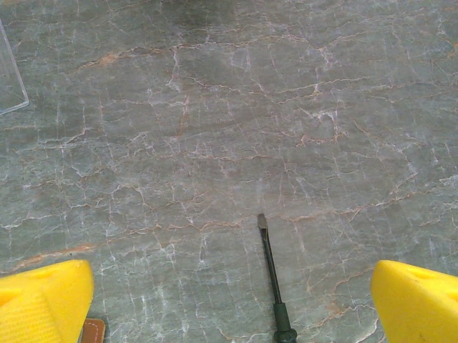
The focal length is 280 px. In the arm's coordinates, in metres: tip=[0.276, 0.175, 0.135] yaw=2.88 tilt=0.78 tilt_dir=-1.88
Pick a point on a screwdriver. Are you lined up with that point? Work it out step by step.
Screwdriver: pixel (283, 332)
Where the gripper would land if it went straight down: (224, 268)
Offset right in the picture ~ 0.041 m
Offset up in the picture ~ -0.041 m
Picture right, in the arm's axes = (cos(yaw), sin(yaw)) = (cos(2.88), sin(2.88)) = (-0.966, 0.259)
Picture up, in the arm's axes = (-sin(yaw), cos(yaw)) = (-0.259, -0.966)
Move = offset right * picture right + offset up * picture up = 0.041 * (-0.966, 0.259) + (-0.041) * (-0.259, -0.966) = (-0.029, 0.050) m
Target = tip + move = (0.276, 0.175) + (-0.029, 0.050) = (0.247, 0.225) m
Length of the move = sqrt((-0.029)**2 + 0.050**2) = 0.058 m
Lined up (within 0.02 m)? 0.058 >= 0.02, so no
